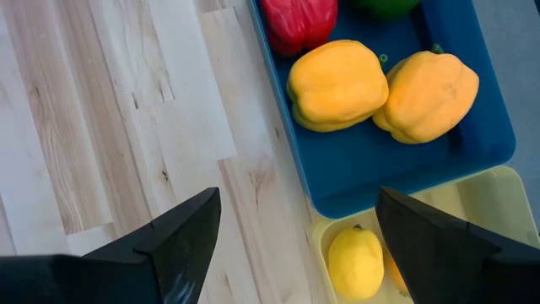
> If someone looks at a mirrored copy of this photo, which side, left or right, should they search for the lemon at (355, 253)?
left
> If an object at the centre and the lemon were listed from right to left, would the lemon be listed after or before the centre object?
before
